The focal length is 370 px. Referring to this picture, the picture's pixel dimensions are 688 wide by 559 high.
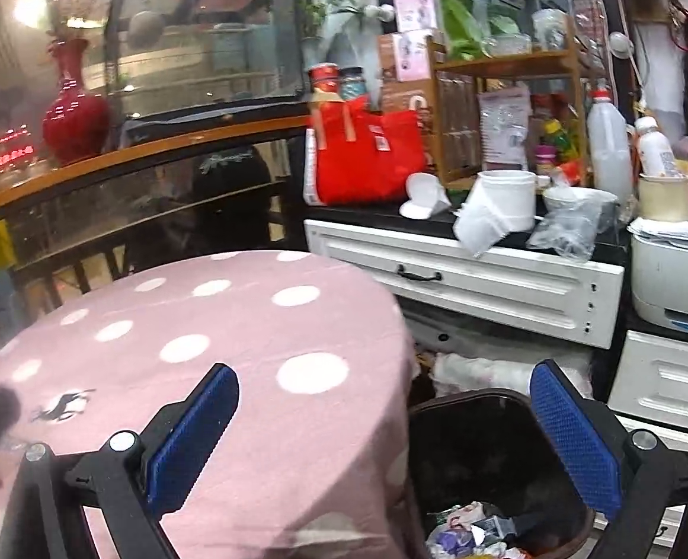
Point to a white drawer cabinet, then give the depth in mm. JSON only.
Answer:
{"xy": [467, 279], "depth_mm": 642}

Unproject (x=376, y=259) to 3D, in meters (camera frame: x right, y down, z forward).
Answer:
(0.072, -0.045, 0.807)

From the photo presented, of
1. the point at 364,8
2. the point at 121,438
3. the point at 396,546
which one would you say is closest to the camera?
the point at 121,438

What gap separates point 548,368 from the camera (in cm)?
9.6

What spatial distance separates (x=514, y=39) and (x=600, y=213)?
19.28 inches

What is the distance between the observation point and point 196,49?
0.989 meters

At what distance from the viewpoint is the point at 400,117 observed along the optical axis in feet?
2.680

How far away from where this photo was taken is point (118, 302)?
621mm

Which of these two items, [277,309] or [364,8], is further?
[364,8]

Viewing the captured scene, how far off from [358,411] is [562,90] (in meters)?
1.009

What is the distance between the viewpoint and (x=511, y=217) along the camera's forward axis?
54.0 centimetres

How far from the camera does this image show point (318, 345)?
0.401 metres

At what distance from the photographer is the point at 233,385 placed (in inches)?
4.39

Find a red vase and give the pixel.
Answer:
[72, 114]

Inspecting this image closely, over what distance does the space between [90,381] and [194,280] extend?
1.072ft

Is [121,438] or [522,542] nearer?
[121,438]

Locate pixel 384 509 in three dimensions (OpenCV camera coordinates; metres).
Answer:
(0.032, 0.216, 0.291)

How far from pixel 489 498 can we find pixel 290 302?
1.713 ft

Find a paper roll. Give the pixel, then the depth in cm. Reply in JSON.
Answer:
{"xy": [494, 208], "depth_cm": 54.9}

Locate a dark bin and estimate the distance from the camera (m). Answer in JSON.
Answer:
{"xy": [494, 401], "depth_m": 0.492}

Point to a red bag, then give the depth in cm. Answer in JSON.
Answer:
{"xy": [366, 155], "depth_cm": 78.2}

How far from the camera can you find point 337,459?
246 millimetres
